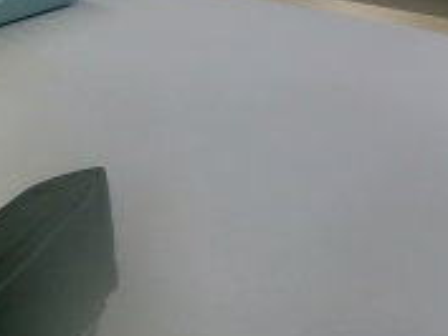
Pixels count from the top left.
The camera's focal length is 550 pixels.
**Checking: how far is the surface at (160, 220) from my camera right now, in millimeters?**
250 mm

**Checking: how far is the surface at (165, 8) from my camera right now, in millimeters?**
492 mm

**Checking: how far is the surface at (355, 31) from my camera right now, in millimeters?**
425 mm

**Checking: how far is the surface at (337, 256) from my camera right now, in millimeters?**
220 mm

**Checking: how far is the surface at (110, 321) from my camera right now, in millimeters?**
206 mm

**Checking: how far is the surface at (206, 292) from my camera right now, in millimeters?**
212 mm

